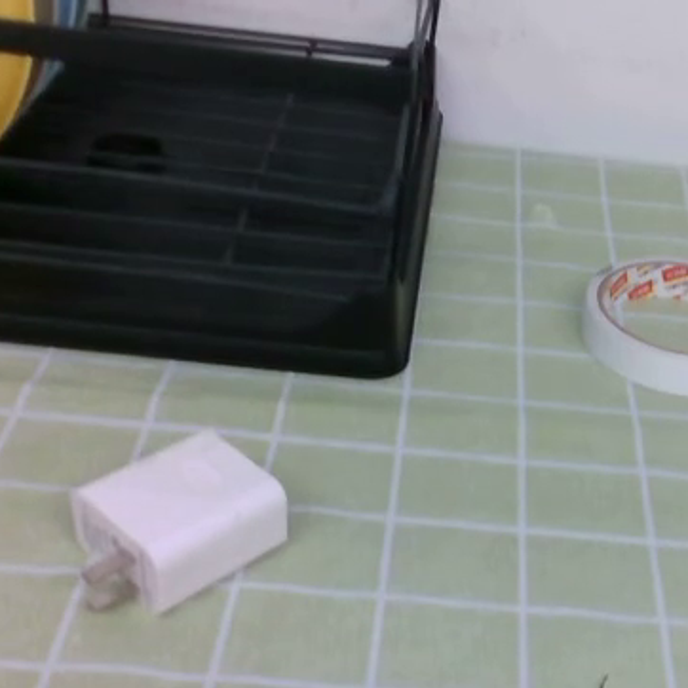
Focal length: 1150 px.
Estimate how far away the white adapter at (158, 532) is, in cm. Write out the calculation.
Real size ≈ 6.4 cm
Edge pixels: (88, 565), (275, 479)
Apparent size = √((275 − 88)² + (565 − 479)²) = 206 px
Depth = focal length × real size / apparent size = 1150 × 6.4 / 206 = 35.7 cm
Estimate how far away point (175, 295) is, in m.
0.46
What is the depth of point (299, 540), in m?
0.40
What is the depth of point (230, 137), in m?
0.61
